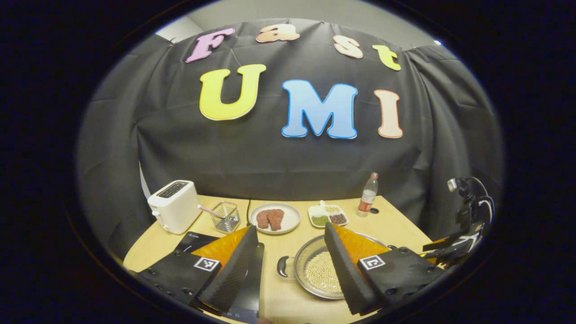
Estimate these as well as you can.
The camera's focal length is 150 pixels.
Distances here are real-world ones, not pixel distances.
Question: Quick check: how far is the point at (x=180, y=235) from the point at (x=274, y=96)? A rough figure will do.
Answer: 80 centimeters.

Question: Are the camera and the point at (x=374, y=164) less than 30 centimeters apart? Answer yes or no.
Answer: No.

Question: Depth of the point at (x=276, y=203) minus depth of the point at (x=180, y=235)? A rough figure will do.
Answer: 27 centimeters.

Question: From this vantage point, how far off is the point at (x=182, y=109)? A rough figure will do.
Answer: 56 centimeters.

